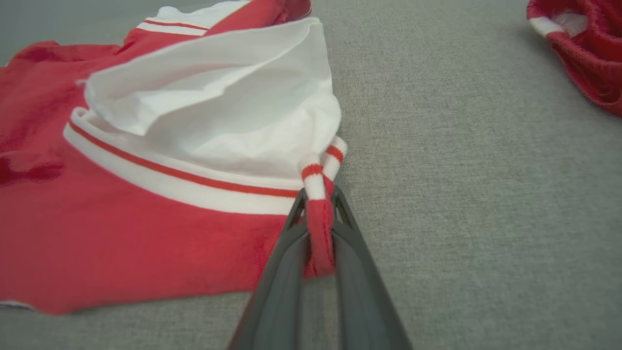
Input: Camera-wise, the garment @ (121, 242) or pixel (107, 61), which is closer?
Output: The garment @ (121, 242) is the nearer one.
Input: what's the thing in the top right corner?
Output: A crumpled piece of red and white fabric
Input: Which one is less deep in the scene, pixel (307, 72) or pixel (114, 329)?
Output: Pixel (114, 329) is closer to the camera.
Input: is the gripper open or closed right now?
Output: Closed, pinching some fabric
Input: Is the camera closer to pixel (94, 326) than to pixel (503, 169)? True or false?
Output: true
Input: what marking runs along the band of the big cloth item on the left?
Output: It has a white band with a thin red stripe running through it.
